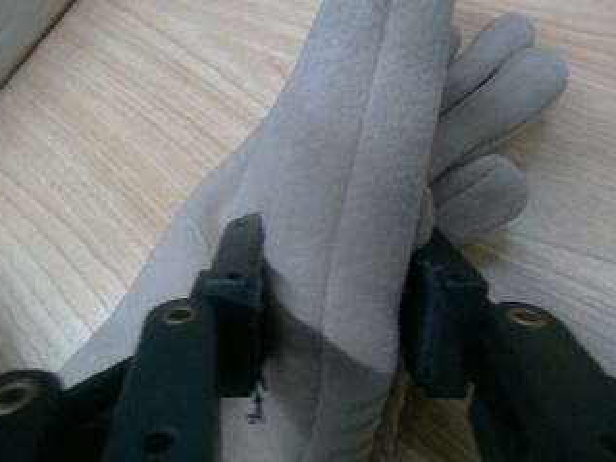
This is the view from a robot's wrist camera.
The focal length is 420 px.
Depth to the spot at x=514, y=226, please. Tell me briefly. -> The spot at x=514, y=226 is at a depth of 0.114 metres.
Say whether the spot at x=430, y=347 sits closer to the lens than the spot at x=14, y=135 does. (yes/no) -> yes
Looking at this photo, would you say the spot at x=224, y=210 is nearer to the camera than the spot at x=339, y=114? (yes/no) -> no
